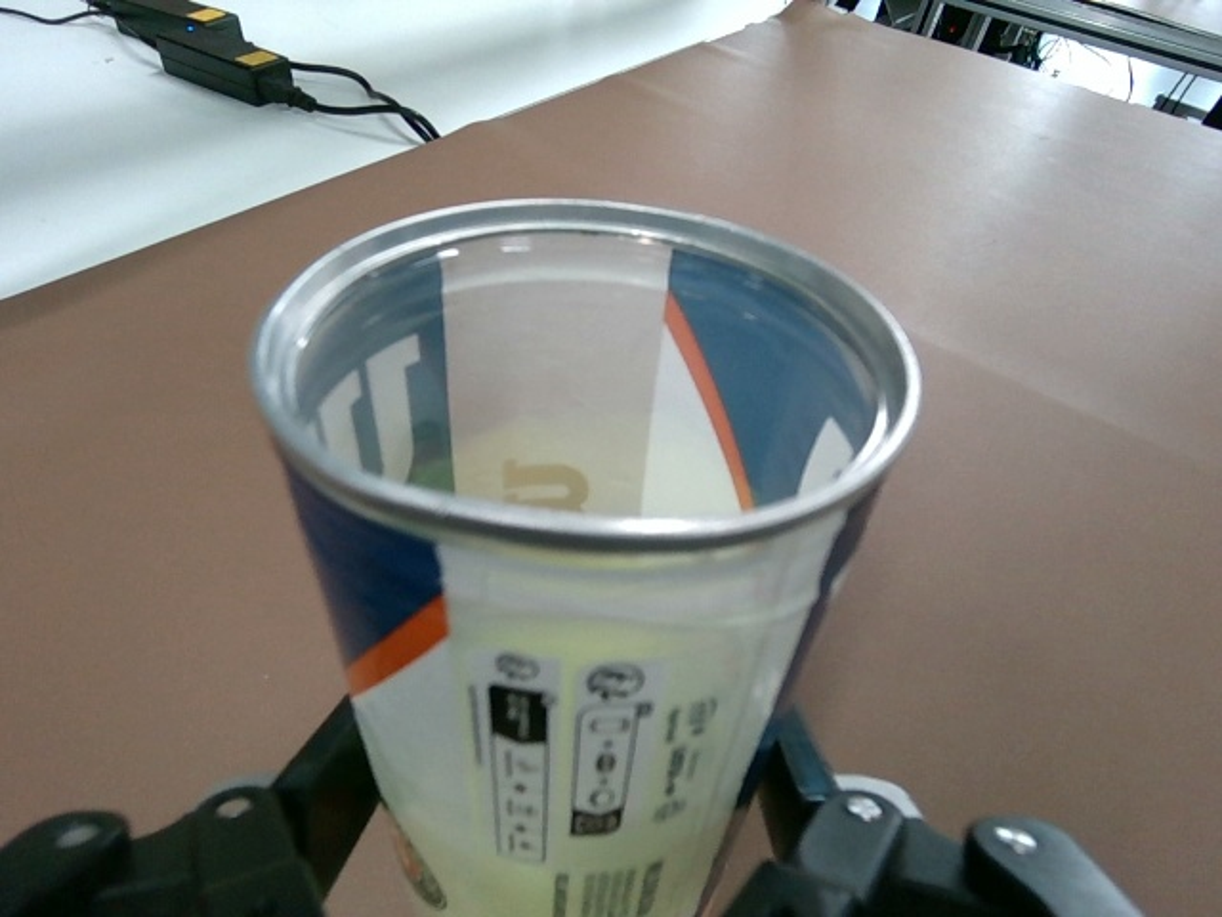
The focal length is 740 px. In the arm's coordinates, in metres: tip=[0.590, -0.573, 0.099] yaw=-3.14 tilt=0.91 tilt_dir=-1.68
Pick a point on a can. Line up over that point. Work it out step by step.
Can: pixel (590, 556)
Where the gripper would land: (544, 891)
Gap right in the image ≈ -0.005 m (measured parallel to the ground, though from here the point appears right of the landing spot)
Gap up in the image ≈ -0.025 m (measured parallel to the ground, though from here the point appears above the landing spot)
Image right, in the arm's axes = (cos(yaw), sin(yaw)) = (cos(-3.14), sin(-3.14)) = (-1.000, -0.002)
Image up, in the arm's axes = (-sin(yaw), cos(yaw)) = (0.002, -1.000)
Move = gap right · image right + gap up · image up = -0.005 · (-1.000, -0.002) + (-0.025) · (0.002, -1.000) = (0.005, 0.025) m
New position = tip + move = (0.590, -0.573) + (0.005, 0.025) = (0.595, -0.548) m
Distance to move = √(0.005² + 0.025²) = 0.025 m
Lined up before the move (within 0.02 m)? 0.025 ≥ 0.02, so no
